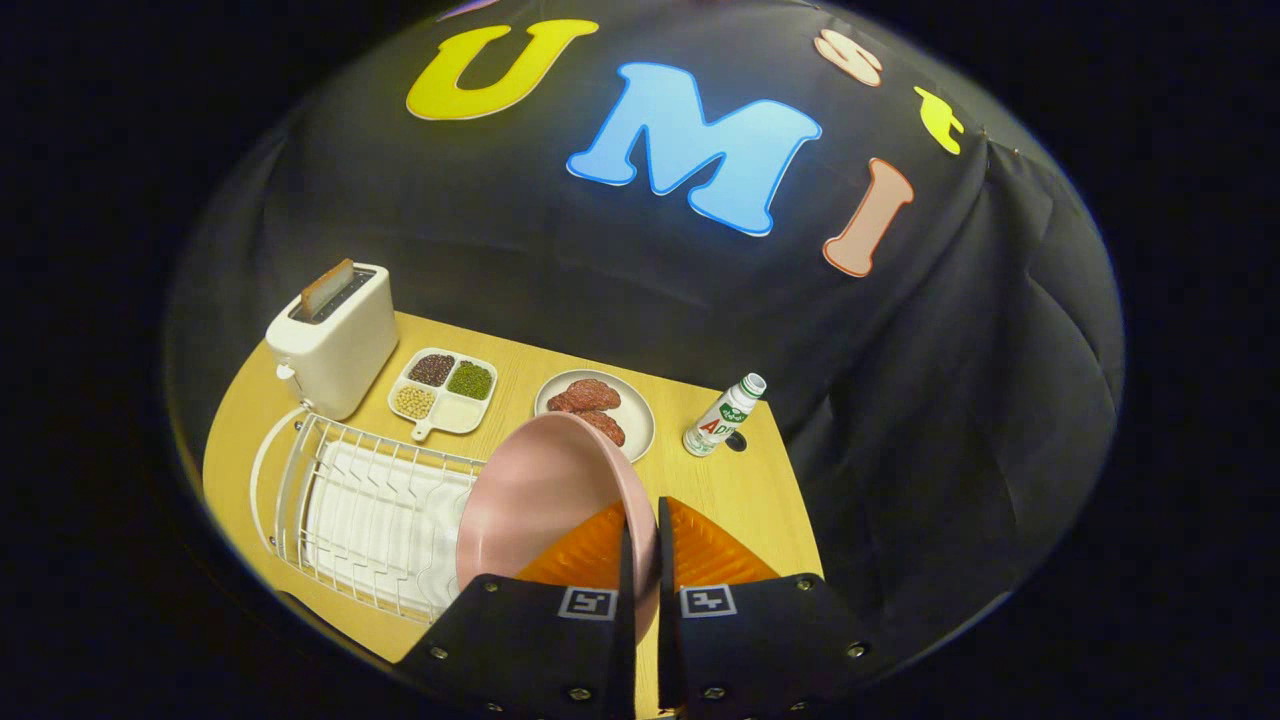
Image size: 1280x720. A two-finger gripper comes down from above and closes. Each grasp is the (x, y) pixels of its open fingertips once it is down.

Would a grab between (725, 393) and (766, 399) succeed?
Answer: Yes

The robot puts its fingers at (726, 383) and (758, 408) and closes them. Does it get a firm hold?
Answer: Yes

